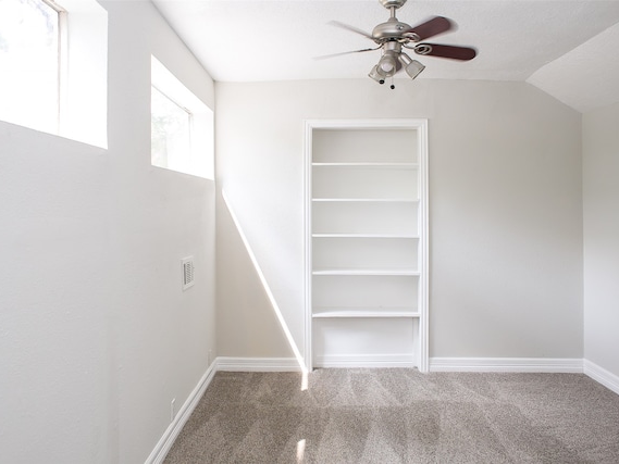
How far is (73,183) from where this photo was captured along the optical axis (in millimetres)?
1282

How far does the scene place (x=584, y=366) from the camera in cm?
330

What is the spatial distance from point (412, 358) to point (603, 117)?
101 inches

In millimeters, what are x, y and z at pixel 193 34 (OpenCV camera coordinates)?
(-762, -1293, 2362)

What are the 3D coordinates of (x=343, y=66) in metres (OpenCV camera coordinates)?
(0.27, -1.33, 2.95)

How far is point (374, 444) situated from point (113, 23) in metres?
2.63

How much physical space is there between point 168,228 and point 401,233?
6.92ft

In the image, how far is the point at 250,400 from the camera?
2.74 metres

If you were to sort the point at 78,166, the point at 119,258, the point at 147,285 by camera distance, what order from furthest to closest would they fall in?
1. the point at 147,285
2. the point at 119,258
3. the point at 78,166

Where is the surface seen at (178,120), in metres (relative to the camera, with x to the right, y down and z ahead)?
(-1.04, -0.89, 2.87)

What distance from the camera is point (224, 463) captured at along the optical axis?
205 cm

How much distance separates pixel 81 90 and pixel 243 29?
3.92 ft

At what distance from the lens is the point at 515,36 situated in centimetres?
244

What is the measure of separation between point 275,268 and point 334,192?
89 centimetres

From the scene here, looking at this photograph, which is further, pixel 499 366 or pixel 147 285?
pixel 499 366

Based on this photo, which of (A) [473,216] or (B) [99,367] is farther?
(A) [473,216]

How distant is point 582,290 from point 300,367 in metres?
2.60

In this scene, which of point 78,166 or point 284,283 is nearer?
point 78,166

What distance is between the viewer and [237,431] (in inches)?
91.9

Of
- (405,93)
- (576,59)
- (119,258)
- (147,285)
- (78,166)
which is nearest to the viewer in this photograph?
(78,166)

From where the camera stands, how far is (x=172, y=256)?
88.3 inches

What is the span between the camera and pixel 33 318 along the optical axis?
1094mm

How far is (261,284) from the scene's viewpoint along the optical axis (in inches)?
130
